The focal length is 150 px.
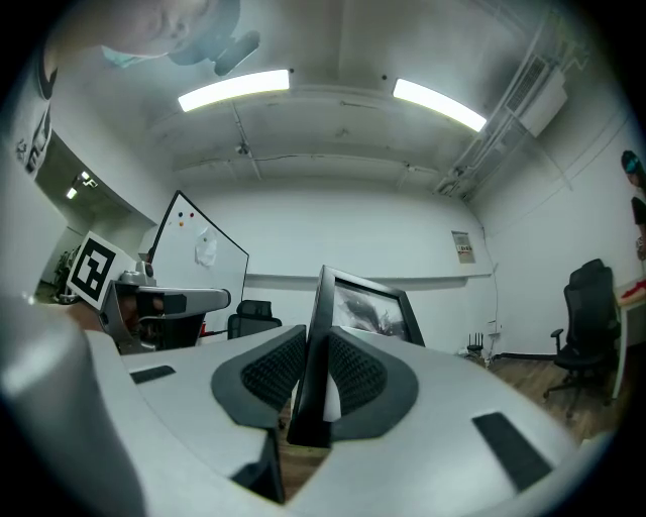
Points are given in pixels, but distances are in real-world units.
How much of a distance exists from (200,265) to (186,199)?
47.4 centimetres

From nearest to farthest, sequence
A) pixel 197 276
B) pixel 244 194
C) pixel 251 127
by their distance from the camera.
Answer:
1. pixel 197 276
2. pixel 251 127
3. pixel 244 194

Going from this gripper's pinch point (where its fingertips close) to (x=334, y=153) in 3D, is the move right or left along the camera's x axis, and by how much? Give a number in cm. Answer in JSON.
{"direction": "right", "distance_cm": 19.3}

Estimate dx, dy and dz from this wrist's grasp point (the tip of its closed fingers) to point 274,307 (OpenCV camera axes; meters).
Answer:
(-0.565, 0.611, 1.654)

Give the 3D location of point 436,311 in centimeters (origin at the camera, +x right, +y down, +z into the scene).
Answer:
(157.5, 79.3, 170.4)

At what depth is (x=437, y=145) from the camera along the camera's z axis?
5.447 ft

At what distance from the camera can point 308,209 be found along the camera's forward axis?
2.073 m

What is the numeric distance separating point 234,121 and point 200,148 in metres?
0.837

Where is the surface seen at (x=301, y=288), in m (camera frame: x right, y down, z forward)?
(-0.241, 0.433, 1.844)

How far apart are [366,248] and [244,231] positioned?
164.7 centimetres

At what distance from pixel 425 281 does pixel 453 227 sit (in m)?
1.081

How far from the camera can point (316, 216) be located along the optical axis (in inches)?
79.91

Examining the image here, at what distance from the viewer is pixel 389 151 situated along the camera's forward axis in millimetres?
1911

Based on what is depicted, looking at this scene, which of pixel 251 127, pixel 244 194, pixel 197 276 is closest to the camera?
pixel 197 276

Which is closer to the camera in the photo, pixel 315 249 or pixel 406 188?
pixel 315 249

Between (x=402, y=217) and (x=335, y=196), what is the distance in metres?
1.028

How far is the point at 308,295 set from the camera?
1814 mm

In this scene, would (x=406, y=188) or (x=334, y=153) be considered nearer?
(x=334, y=153)

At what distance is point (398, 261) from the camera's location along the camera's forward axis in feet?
5.929

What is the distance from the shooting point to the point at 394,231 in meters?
1.952

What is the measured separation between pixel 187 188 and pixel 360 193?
130.39 inches

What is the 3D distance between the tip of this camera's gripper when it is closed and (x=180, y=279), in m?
1.092

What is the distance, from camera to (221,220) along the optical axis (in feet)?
6.663

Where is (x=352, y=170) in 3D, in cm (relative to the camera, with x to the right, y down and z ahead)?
(49.1, -127.8, 214.1)

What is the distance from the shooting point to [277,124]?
1.637 m

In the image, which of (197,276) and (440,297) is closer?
(197,276)

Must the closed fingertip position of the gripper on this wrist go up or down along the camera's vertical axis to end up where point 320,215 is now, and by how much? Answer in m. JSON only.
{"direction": "up", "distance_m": 0.568}
